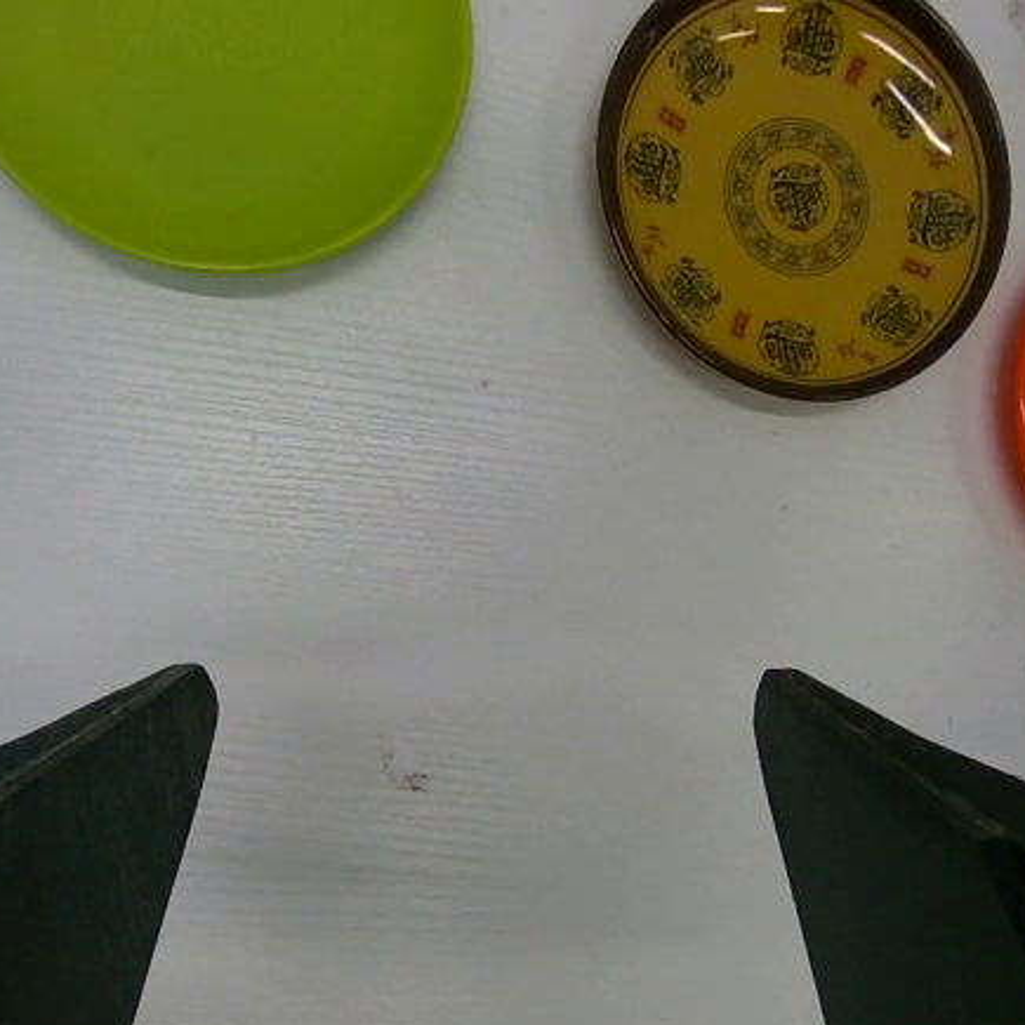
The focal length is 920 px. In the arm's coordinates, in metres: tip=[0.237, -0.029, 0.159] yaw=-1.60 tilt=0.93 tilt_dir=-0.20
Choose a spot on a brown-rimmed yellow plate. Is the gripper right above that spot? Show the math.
Brown-rimmed yellow plate: at (802, 159)
Going straight down, the gripper lands at: (396, 645)
Gap right in the picture ≈ 0.136 m
Gap up in the picture ≈ 0.168 m
Picture right, in the arm's axes = (cos(yaw), sin(yaw)) = (cos(-1.60), sin(-1.60)) = (-0.029, -1.000)
Picture up, in the arm's axes = (-sin(yaw), cos(yaw)) = (1.000, -0.029)
Move = gap right × picture right + gap up × picture up = 0.136 × (-0.029, -1.000) + 0.168 × (1.000, -0.029) = (0.164, -0.141) m
Goal = tip + move = (0.237, -0.029) + (0.164, -0.141) = (0.401, -0.170) m
Length of the move = √(0.164² + (-0.141)²) = 0.216 m
Lined up (within 0.02 m)? 0.216 ≥ 0.02, so no
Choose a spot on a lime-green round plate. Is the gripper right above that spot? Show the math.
Lime-green round plate: at (210, 135)
Going straight down, the gripper lands at: (396, 645)
Gap right in the picture ≈ -0.060 m
Gap up in the picture ≈ 0.154 m
Picture right, in the arm's axes = (cos(yaw), sin(yaw)) = (cos(-1.60), sin(-1.60)) = (-0.029, -1.000)
Picture up, in the arm's axes = (-sin(yaw), cos(yaw)) = (1.000, -0.029)
Move = gap right × picture right + gap up × picture up = -0.060 × (-0.029, -1.000) + 0.154 × (1.000, -0.029) = (0.156, 0.056) m
Goal = tip + move = (0.237, -0.029) + (0.156, 0.056) = (0.393, 0.027) m
Length of the move = √(0.156² + 0.056²) = 0.166 m
Lined up (within 0.02 m)? 0.166 ≥ 0.02, so no
